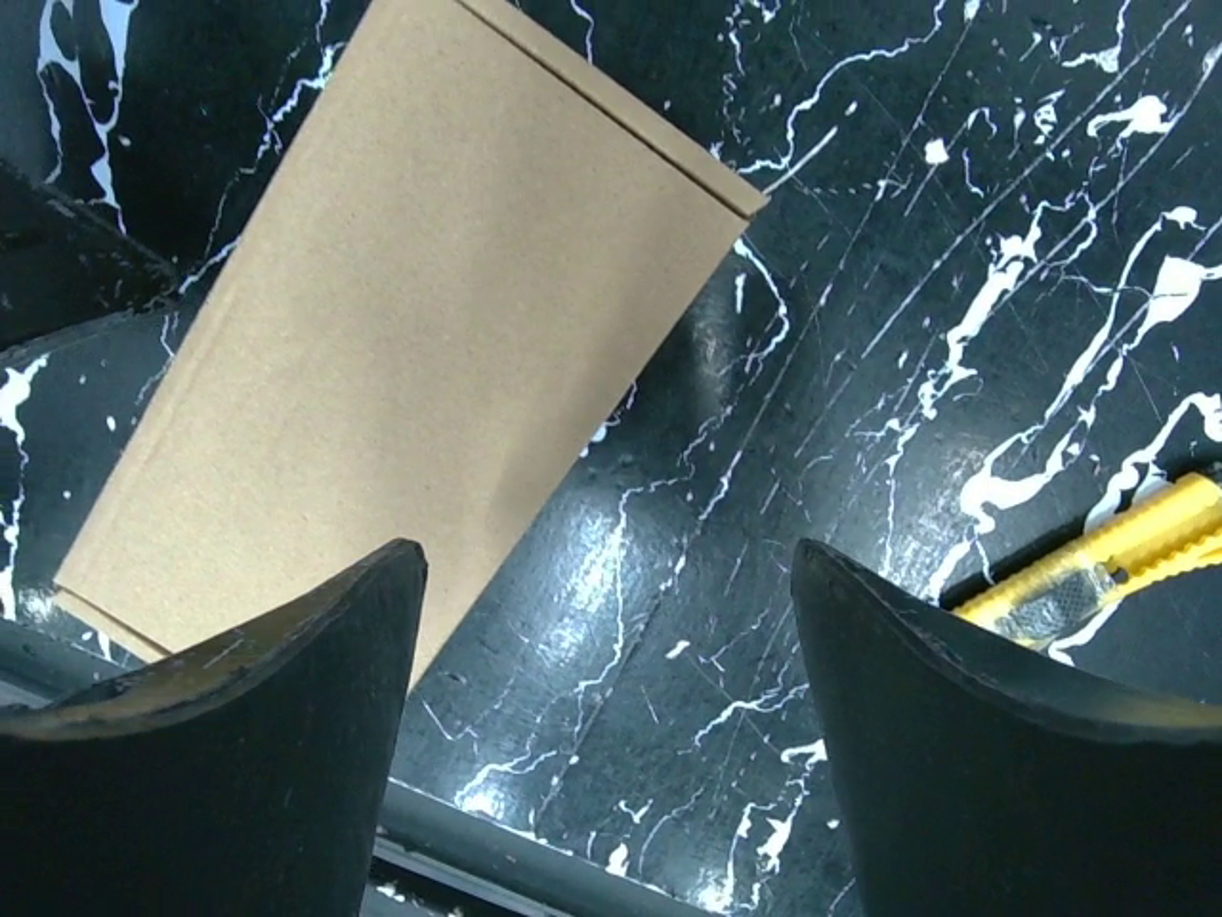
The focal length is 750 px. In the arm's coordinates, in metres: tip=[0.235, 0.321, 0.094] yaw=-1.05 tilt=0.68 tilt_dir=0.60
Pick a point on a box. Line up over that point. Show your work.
Box: pixel (482, 234)
Going straight down, the gripper lands at: (631, 476)
Offset right in the picture ≈ -0.030 m
Offset up in the picture ≈ 0.067 m
Picture right, in the arm's axes = (cos(yaw), sin(yaw)) = (cos(-1.05), sin(-1.05)) = (0.498, -0.867)
Picture up, in the arm's axes = (-sin(yaw), cos(yaw)) = (0.867, 0.498)
Move = offset right * picture right + offset up * picture up = -0.030 * (0.498, -0.867) + 0.067 * (0.867, 0.498) = (0.043, 0.059) m
Goal = tip + move = (0.235, 0.321) + (0.043, 0.059) = (0.278, 0.380) m
Length of the move = sqrt(0.043^2 + 0.059^2) = 0.073 m
Lined up to begin with (within 0.02 m)? 0.073 >= 0.02, so no
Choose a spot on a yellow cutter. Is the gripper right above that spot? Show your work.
Yellow cutter: pixel (1169, 535)
Going straight down, the gripper lands at: (631, 476)
Offset right in the picture ≈ 0.161 m
Offset up in the picture ≈ -0.017 m
Picture right, in the arm's axes = (cos(yaw), sin(yaw)) = (cos(-1.05), sin(-1.05)) = (0.498, -0.867)
Picture up, in the arm's axes = (-sin(yaw), cos(yaw)) = (0.867, 0.498)
Move = offset right * picture right + offset up * picture up = 0.161 * (0.498, -0.867) + (-0.017) * (0.867, 0.498) = (0.065, -0.148) m
Goal = tip + move = (0.235, 0.321) + (0.065, -0.148) = (0.300, 0.173) m
Length of the move = sqrt(0.065^2 + (-0.148)^2) = 0.162 m
Lined up (within 0.02 m)? 0.162 >= 0.02, so no
